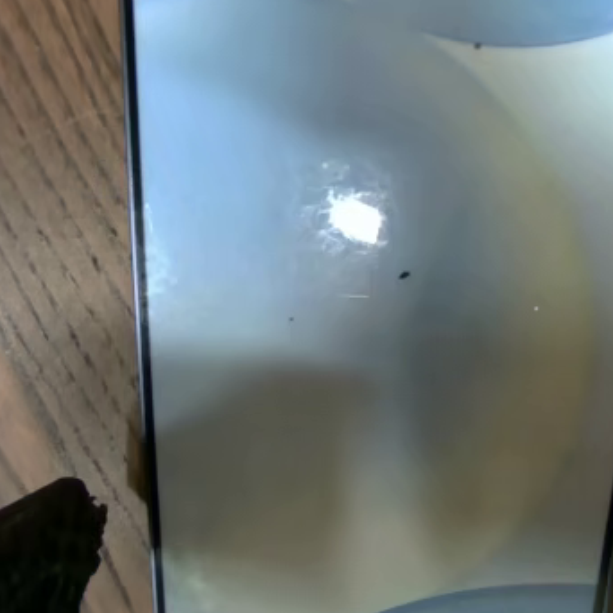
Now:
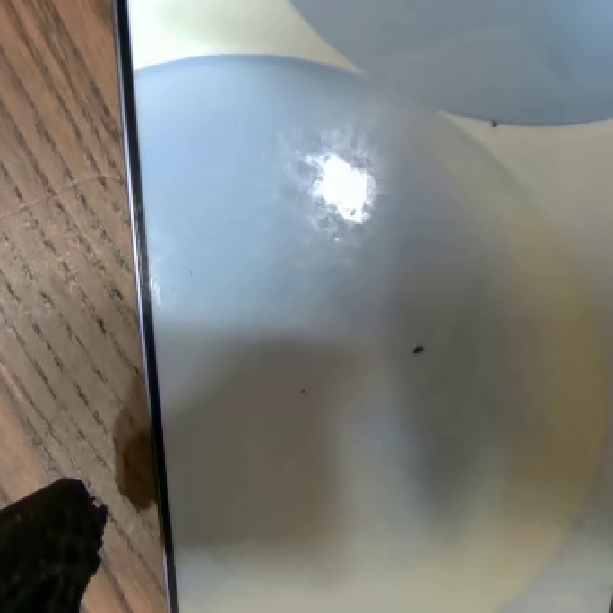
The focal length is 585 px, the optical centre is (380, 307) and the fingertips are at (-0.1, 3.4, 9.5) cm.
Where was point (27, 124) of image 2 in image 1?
[32, 62]
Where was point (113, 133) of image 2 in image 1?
[114, 69]
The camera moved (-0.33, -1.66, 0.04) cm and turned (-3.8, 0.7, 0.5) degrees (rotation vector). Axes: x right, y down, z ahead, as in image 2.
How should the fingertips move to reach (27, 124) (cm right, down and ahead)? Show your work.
In image 1: (32, 62)
Lens distortion: small
With the camera's turn undone = (32, 62) rotated by (3.8, -0.7, -0.5) degrees = (9, 16)
Disparity in y = 16 - 124 = -108 px
Pixels from centre = 16 - 307 = -291 px
Depth = (focal length * move down - pixels from centre * move ahead) / disparity = (585 * (-1.66) - (-291) * 0.04) / (-108) = (-971.1 - (-11.64)) / (-108) = -959.46 / (-108) = 8.9 cm
Right of the camera = (x - centre x) * depth / focal length = (27 - 380) * 8.9 / 585 = -5.4 cm
Down from the camera = (y - centre y) * depth / focal length = (124 - 307) * 8.9 / 585 = -2.8 cm
Offset = (right, down, depth) - fingertips = (-5.4, -2.8, 8.9) - (-0.1, 3.4, 9.5) = (-5.3, -6.2, -0.6) cm
Between the fingers? no
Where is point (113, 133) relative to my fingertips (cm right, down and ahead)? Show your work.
In image 1: (114, 69)
Lens distortion: small
With the camera's turn undone = (114, 69) rotated by (3.8, -0.7, -0.5) degrees = (95, 23)
Disparity in y = 23 - 133 = -110 px
Pixels from centre = 23 - 307 = -284 px
Depth = (focal length * move down - pixels from centre * move ahead) / disparity = (585 * (-1.66) - (-284) * 0.04) / (-110) = (-971.1 - (-11.36)) / (-110) = -959.74 / (-110) = 8.7 cm
Right of the camera = (x - centre x) * depth / focal length = (113 - 380) * 8.7 / 585 = -4.0 cm
Down from the camera = (y - centre y) * depth / focal length = (133 - 307) * 8.7 / 585 = -2.6 cm
Offset = (right, down, depth) - fingertips = (-4.0, -2.6, 8.7) - (-0.1, 3.4, 9.5) = (-3.9, -6.0, -0.8) cm
Between the fingers? no
